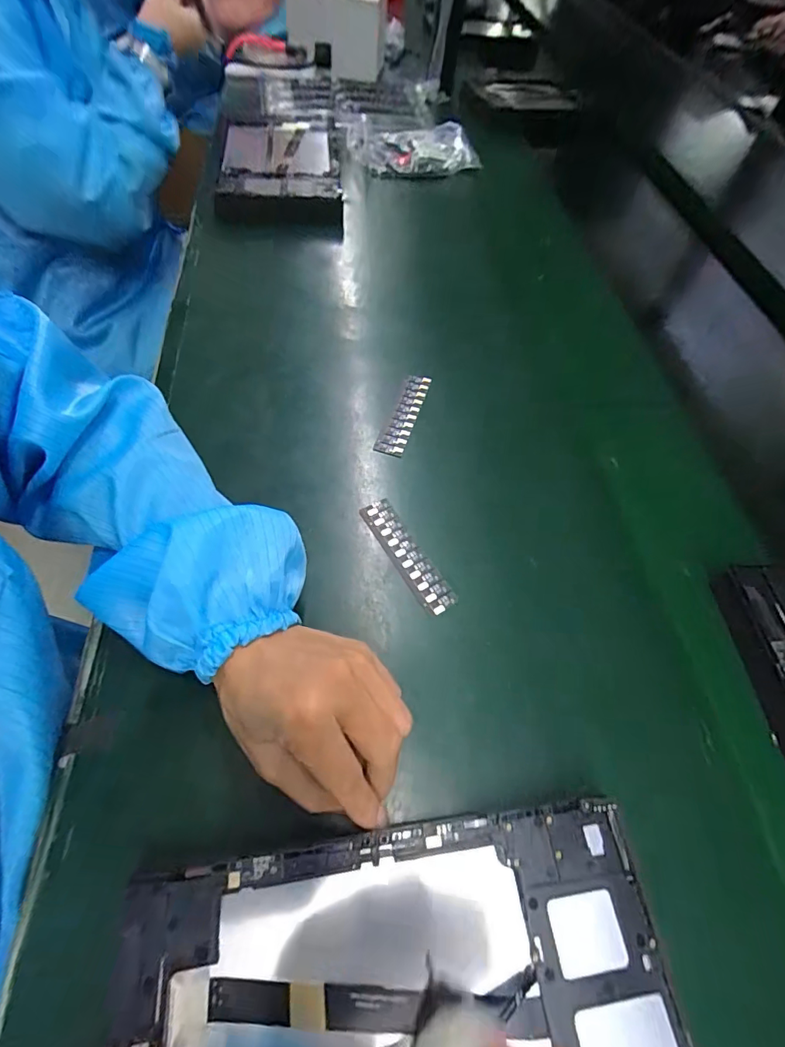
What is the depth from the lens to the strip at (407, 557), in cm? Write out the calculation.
Edge pixels: (368, 504), (447, 611)
Actual size parallel to the image plane: about 9.5 cm
Size in the image = sqrt((447 - 368)^2 + (611 - 504)^2) = 133 px
Focal length: about 460 px
Distance from the camera = focal length * actual size / size in the image = 460 * 9.5 / 133 = 32.9 cm
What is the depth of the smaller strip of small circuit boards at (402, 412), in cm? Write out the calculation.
Edge pixels: (420, 376), (386, 455)
Actual size parallel to the image plane: about 7.6 cm
Size in the image = sqrt((420 - 386)^2 + (455 - 376)^2) = 86 px
Distance from the camera = focal length * actual size / size in the image = 460 * 7.6 / 86 = 40.7 cm
